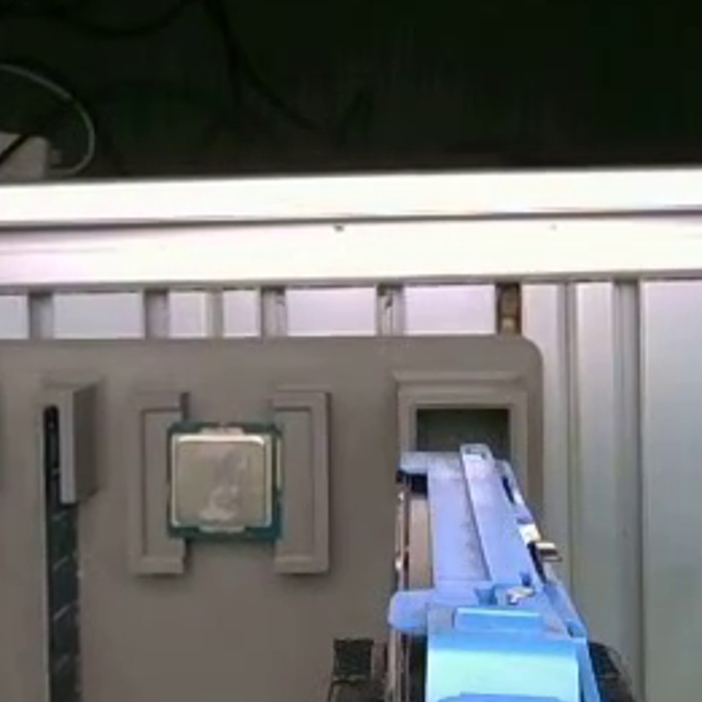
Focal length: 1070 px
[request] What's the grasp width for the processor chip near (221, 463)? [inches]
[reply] 1.4
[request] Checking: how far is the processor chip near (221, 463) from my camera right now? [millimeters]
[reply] 341
